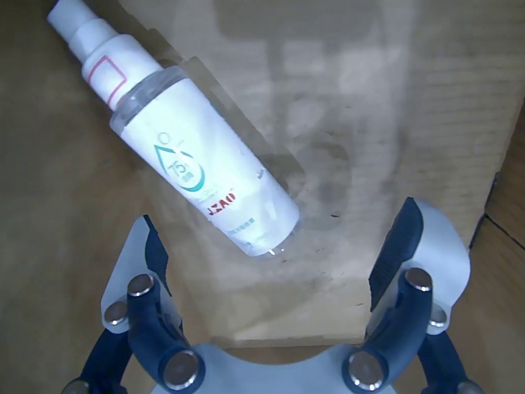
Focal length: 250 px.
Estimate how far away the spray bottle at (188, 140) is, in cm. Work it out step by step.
True size ≈ 14.2 cm
Edge pixels: (54, 6), (286, 238)
Size in the image = √((286 - 54)² + (238 - 6)²) = 328 px
Depth = focal length · true size / size in the image = 250 · 14.2 / 328 = 10.8 cm
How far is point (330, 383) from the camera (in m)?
0.057
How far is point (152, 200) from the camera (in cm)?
16.4
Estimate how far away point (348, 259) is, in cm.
18.3
